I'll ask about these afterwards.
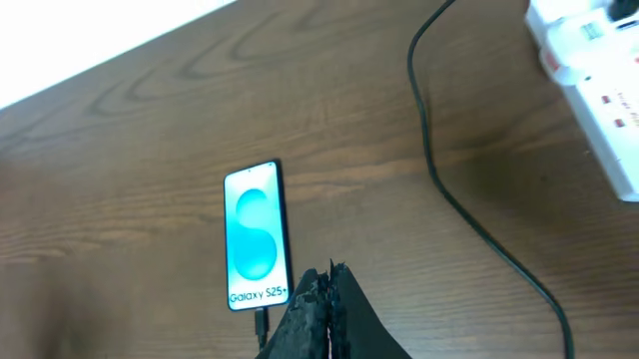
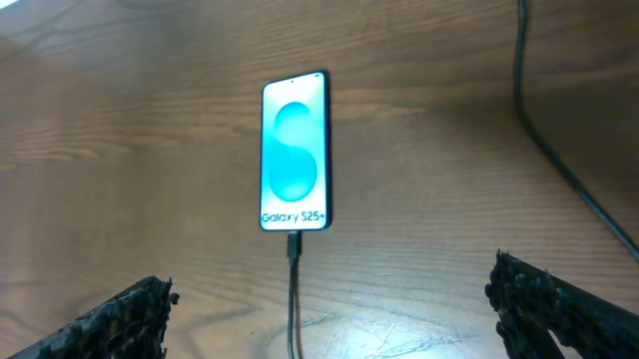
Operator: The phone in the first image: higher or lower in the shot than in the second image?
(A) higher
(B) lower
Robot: (B)
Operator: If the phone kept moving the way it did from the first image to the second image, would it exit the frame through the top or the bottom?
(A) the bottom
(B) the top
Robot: (B)
